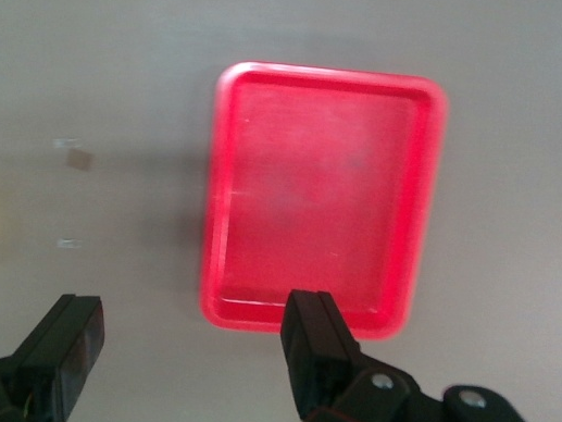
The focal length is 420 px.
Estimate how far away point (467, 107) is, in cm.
51.1
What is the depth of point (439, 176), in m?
0.528
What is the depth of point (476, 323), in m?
0.568
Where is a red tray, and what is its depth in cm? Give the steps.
Position in the image: (325, 154)
Endpoints: (209, 192), (427, 211)
Size in the image = √((427 − 209)² + (211 − 192)²) = 219 px
Physical size ≈ 26.4 cm
Depth = focal length × physical size ÷ size in the image = 420 × 26.4 ÷ 219 = 50.6 cm
